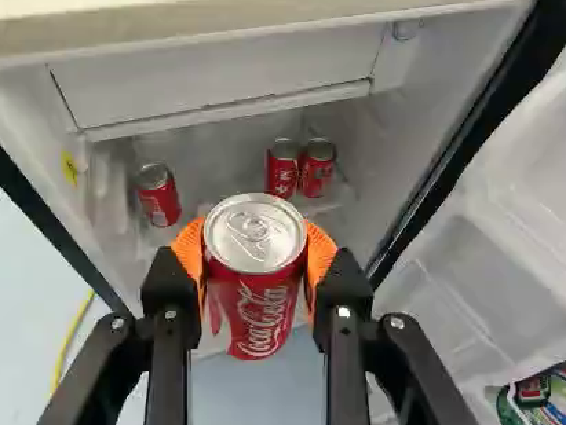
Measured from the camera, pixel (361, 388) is four inches away.
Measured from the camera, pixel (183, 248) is six inches away.
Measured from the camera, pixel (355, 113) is twenty-one inches away.
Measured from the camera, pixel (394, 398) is five inches away.
